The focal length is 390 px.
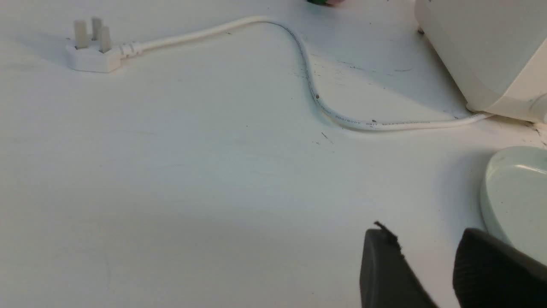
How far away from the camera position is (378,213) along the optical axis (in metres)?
0.279

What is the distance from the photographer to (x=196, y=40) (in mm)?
368

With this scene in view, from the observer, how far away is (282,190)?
0.269m

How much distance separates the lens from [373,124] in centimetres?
34.8

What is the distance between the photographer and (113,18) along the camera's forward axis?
1.170 feet

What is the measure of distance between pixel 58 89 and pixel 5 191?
3.63 inches

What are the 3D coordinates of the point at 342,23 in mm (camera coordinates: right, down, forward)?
(84, -168, 480)

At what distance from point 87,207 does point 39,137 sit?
0.209ft

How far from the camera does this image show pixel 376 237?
10.8 centimetres

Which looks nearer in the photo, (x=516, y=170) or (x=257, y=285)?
(x=257, y=285)

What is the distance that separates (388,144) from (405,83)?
115mm

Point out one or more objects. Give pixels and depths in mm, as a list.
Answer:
- plate (513,192): 336 mm
- unconnected plug (92,53): 295 mm

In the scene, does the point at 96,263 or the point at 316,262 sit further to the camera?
the point at 316,262

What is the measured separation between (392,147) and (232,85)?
149mm

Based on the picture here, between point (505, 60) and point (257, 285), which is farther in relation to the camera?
point (505, 60)

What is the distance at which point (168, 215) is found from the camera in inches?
9.15

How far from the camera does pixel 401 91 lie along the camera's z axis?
40.6 cm

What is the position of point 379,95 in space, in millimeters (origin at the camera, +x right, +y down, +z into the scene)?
(105, -64, 389)
